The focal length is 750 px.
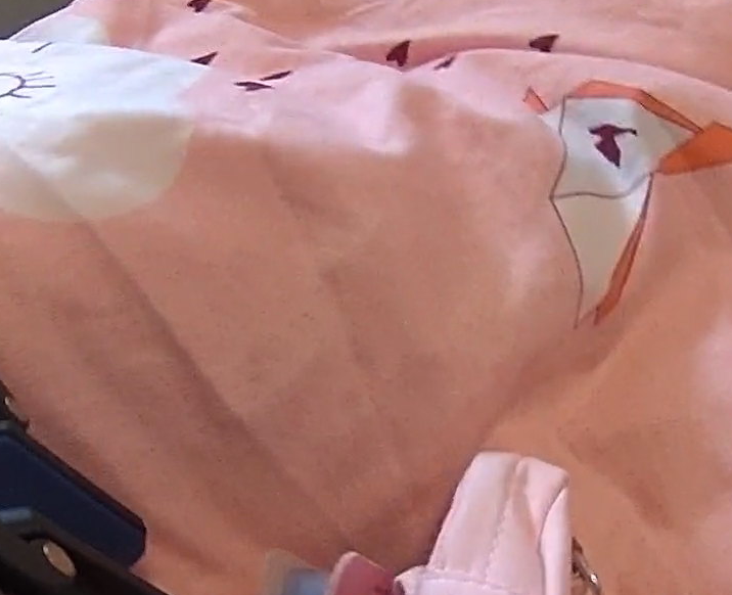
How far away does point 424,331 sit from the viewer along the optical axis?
0.729 feet

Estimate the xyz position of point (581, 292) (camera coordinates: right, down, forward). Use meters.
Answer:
(0.069, -0.002, 0.244)

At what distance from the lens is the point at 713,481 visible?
0.23m

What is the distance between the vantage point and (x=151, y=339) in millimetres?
201

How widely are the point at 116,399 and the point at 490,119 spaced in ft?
0.50

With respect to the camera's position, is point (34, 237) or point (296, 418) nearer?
point (34, 237)

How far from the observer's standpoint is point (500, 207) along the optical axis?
0.25m

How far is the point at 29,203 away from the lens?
0.634 ft

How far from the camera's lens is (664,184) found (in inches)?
10.98

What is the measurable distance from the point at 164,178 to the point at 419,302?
0.08 m

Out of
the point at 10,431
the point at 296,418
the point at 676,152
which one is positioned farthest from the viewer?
the point at 676,152

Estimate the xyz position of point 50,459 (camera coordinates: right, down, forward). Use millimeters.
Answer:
(-65, 30, 146)

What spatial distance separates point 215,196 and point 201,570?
4.07 inches

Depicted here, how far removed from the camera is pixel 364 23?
0.37 m

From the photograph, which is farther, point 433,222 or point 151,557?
point 433,222

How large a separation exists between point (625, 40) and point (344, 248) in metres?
0.19

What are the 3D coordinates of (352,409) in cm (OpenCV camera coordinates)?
(-0.4, 3.1, 21.6)

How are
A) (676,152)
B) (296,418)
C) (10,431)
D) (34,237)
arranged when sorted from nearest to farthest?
1. (10,431)
2. (34,237)
3. (296,418)
4. (676,152)

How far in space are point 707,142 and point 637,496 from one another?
5.81 inches

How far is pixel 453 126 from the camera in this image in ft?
0.85

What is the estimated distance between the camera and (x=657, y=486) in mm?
235

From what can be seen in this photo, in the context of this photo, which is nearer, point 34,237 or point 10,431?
point 10,431

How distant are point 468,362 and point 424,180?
0.06 m
